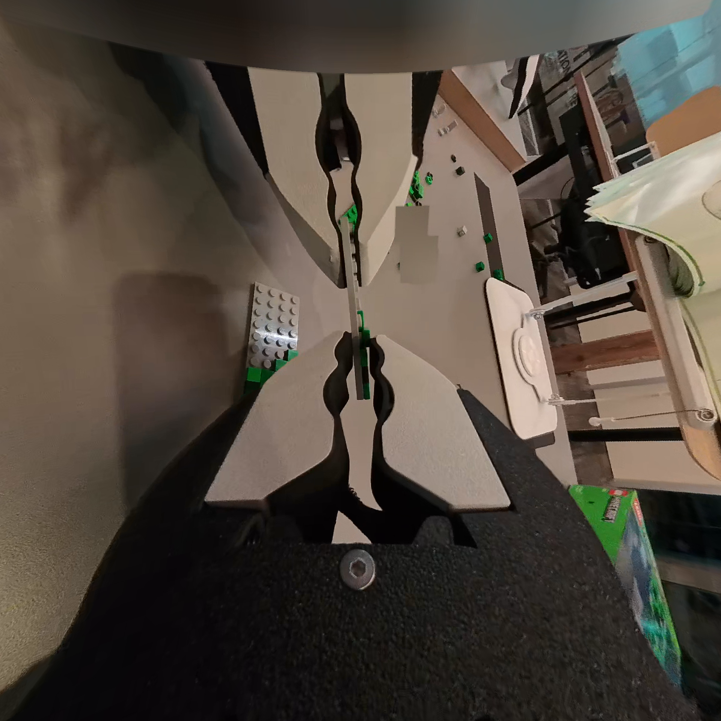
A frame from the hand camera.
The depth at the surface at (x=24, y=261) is 127mm.
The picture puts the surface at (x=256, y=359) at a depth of 181mm.
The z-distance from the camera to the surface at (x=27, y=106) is 139mm.
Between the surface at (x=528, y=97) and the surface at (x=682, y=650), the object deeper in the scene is the surface at (x=528, y=97).
